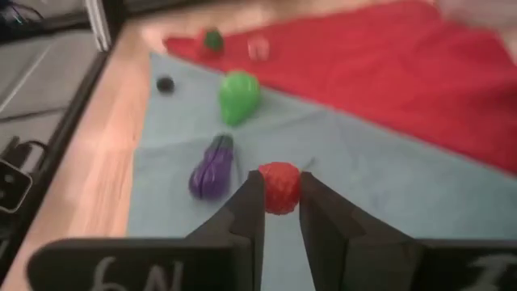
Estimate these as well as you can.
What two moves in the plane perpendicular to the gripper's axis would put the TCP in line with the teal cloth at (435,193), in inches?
right 5.5in / down 2.4in
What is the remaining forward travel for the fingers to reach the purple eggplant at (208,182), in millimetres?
106mm
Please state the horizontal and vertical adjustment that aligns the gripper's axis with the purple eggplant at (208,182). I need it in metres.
left 0.054m / down 0.055m
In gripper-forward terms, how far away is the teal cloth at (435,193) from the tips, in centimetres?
9.6cm
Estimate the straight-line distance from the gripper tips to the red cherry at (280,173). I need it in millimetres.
11mm
